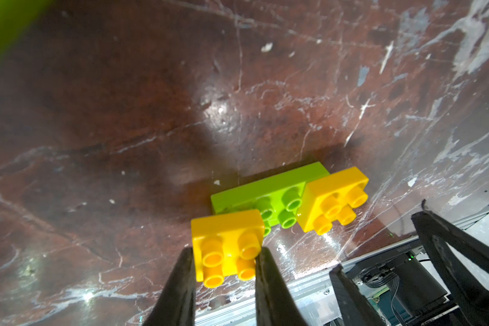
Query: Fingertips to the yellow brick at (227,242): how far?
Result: approximately 15 mm
